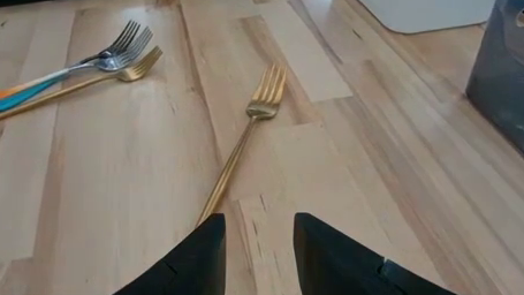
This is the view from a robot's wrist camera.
Between the gold fork at pixel (x=262, y=110) and the blue handle, the end-of-arm tool is nearest to the gold fork.
